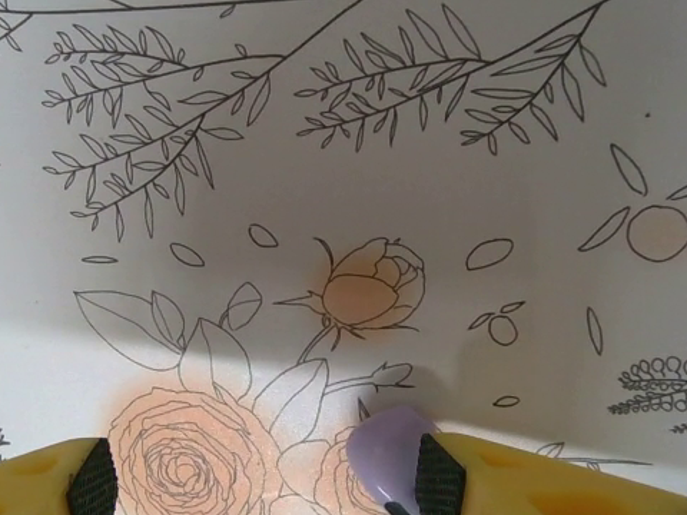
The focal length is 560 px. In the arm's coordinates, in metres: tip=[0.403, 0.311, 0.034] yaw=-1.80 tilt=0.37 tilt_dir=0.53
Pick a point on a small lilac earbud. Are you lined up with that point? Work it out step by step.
Small lilac earbud: pixel (388, 455)
Spot straight below the gripper: (289, 413)
Offset right in the image ≈ 0.020 m
Offset up in the image ≈ -0.005 m
Image right, in the arm's axes = (cos(yaw), sin(yaw)) = (cos(-1.80), sin(-1.80)) = (-0.227, -0.974)
Image up, in the arm's axes = (-sin(yaw), cos(yaw)) = (0.974, -0.227)
Move = offset right × image right + offset up × image up = 0.020 × (-0.227, -0.974) + (-0.005) × (0.974, -0.227) = (-0.009, -0.018) m
Target = tip + move = (0.403, 0.311) + (-0.009, -0.018) = (0.394, 0.293) m
Length of the move = √((-0.009)² + (-0.018)²) = 0.02012 m
Lined up (within 0.02 m)? 0.02012 ≥ 0.02, so no
